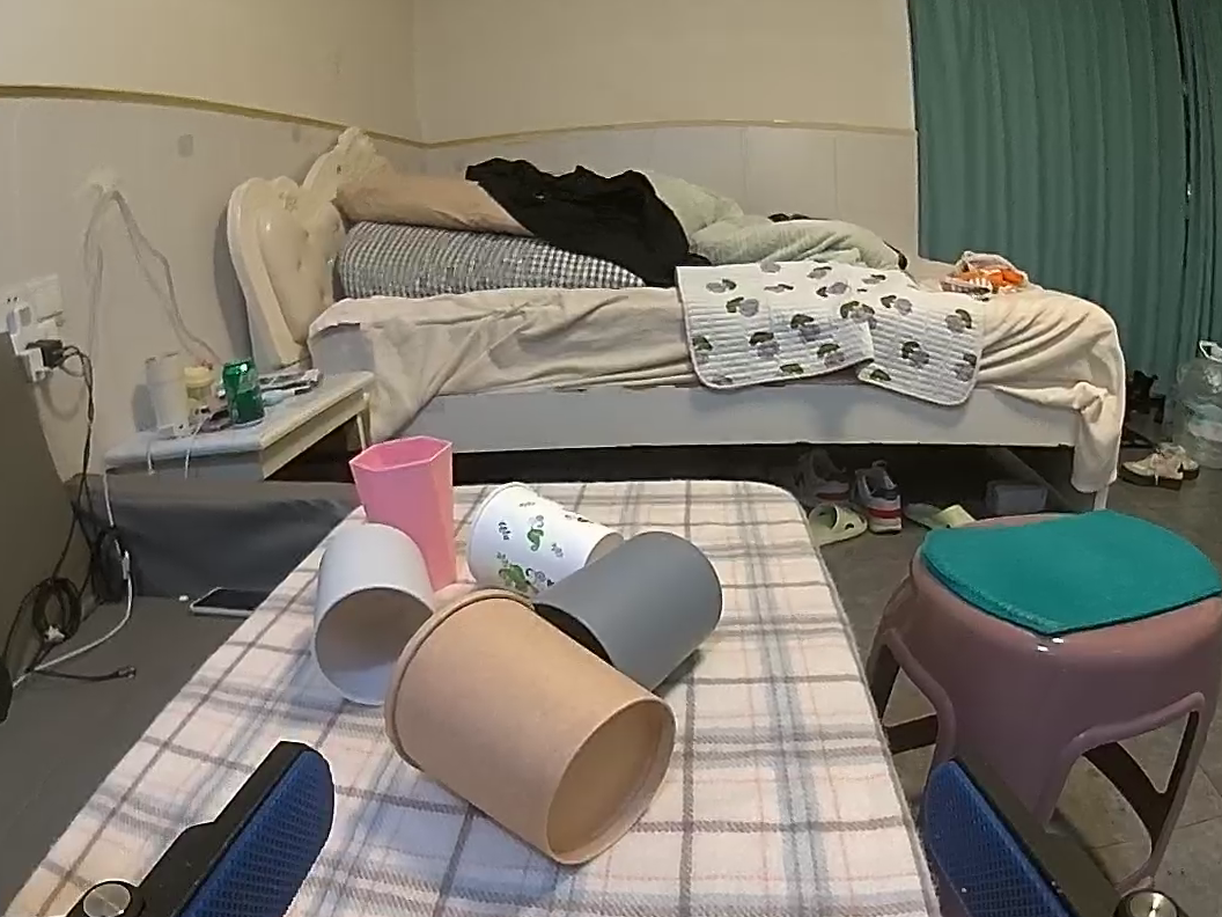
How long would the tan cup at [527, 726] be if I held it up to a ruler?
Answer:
Roughly 116 mm at its longest.
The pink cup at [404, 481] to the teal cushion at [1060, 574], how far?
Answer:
I get 516 mm.
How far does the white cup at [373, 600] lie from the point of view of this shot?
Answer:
Maybe 350 mm.
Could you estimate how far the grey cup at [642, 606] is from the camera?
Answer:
Around 331 mm.
